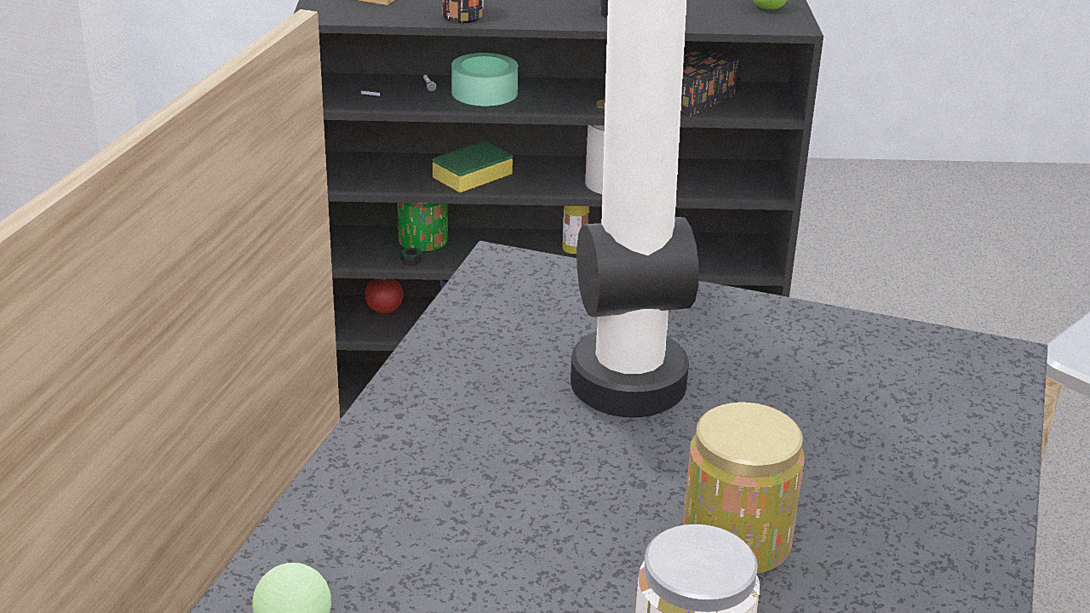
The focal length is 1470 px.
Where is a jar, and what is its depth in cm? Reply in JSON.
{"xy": [747, 478], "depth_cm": 110.1}
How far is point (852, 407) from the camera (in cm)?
135.5
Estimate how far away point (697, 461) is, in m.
1.123
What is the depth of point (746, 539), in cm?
112.6
